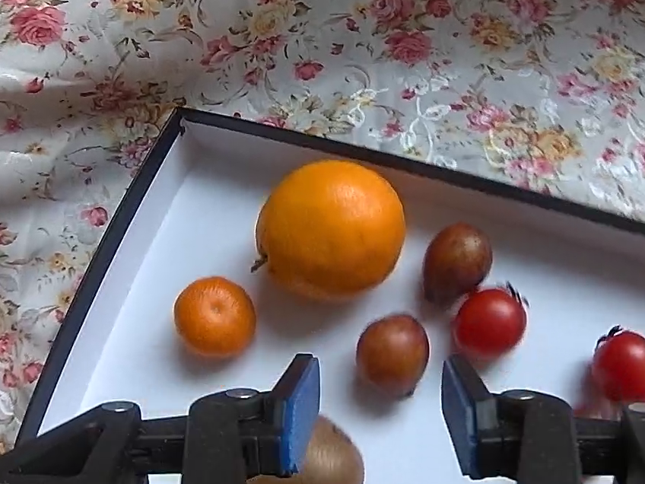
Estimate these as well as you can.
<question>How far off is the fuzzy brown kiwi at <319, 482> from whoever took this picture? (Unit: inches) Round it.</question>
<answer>9 inches</answer>
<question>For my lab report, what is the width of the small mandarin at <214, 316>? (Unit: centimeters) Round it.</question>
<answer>4 centimeters</answer>
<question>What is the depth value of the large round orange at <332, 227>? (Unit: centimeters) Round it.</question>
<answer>25 centimeters</answer>
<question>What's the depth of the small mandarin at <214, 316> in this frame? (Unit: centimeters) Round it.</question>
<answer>26 centimeters</answer>
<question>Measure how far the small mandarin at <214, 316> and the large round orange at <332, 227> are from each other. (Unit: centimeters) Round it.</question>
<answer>7 centimeters</answer>
